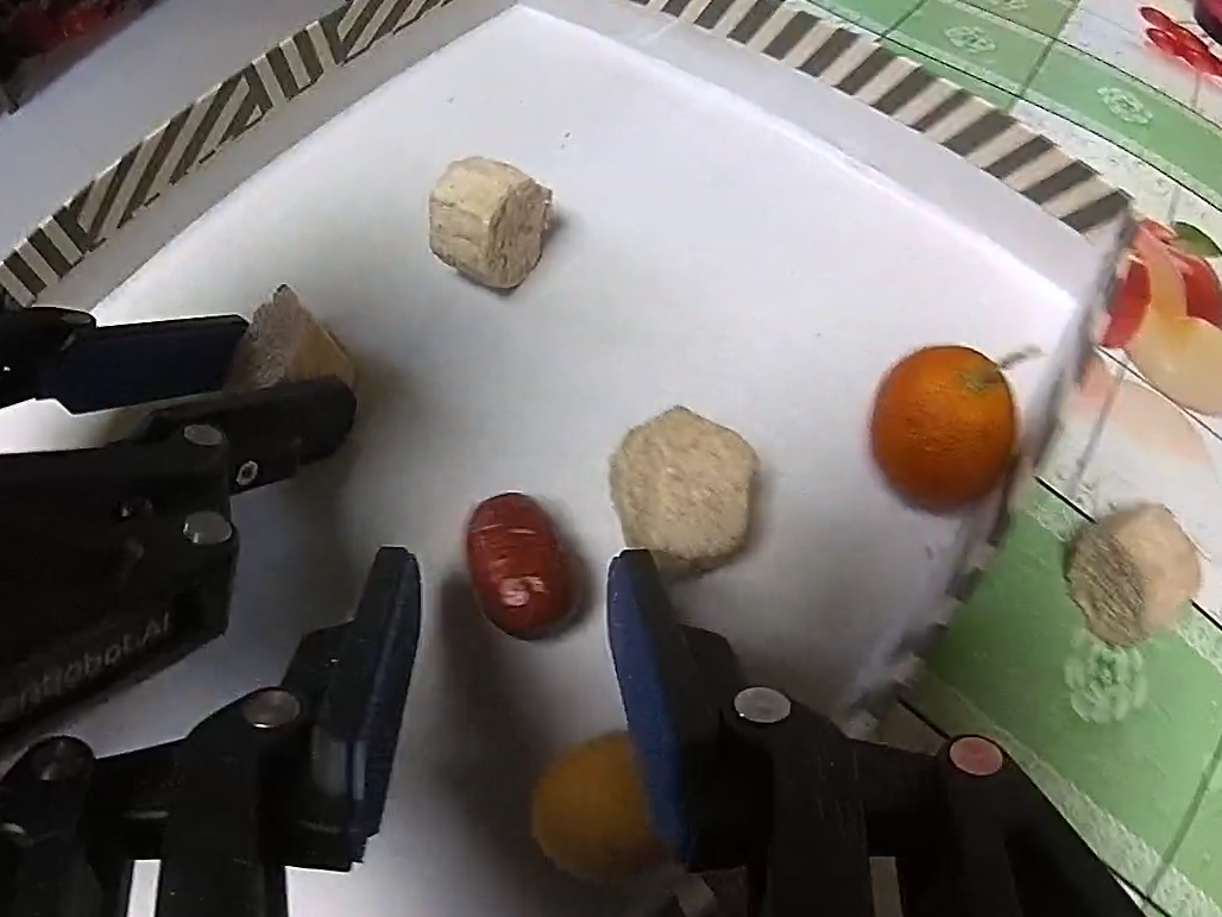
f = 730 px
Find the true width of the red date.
2.0 centimetres
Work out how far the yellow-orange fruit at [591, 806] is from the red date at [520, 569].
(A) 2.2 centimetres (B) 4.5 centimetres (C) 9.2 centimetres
(B)
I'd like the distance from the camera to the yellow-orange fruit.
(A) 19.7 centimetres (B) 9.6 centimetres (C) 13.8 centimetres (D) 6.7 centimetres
(B)
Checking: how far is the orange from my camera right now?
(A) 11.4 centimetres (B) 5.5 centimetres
(A)
